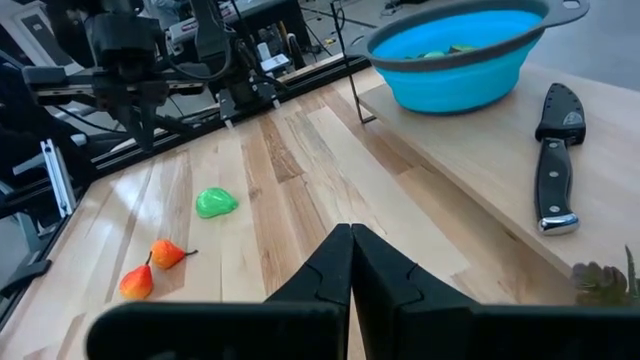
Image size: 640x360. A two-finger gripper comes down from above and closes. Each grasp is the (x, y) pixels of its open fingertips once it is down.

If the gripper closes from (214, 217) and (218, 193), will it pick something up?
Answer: Yes

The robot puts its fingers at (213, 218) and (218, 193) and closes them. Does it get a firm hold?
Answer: Yes

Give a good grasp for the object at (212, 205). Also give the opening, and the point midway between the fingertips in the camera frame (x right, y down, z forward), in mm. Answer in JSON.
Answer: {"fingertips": [[184, 218], [244, 188]], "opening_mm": 89, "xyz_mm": [-147, 29, 450]}

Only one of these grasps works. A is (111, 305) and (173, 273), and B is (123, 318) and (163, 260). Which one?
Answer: A

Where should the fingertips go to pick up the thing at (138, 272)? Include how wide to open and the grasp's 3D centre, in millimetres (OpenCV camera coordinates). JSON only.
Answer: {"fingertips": [[112, 305], [172, 270]], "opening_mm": 70, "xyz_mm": [-197, 117, 358]}

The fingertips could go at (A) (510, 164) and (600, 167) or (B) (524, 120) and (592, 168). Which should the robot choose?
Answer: A

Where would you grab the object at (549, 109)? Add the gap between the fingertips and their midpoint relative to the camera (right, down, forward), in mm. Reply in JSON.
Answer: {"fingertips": [[511, 155], [603, 162]], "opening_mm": 61, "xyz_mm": [191, -19, 264]}

